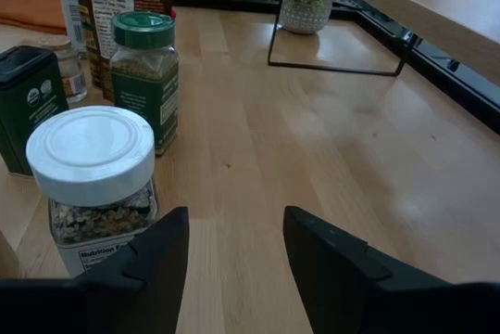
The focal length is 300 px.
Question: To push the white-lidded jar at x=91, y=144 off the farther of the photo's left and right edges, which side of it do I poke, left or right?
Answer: left

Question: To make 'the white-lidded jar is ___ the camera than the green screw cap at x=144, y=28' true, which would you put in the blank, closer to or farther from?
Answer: closer to

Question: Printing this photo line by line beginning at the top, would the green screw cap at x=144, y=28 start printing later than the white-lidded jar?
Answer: no

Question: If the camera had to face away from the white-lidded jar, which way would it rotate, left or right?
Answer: right

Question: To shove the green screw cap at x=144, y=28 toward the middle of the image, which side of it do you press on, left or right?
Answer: left

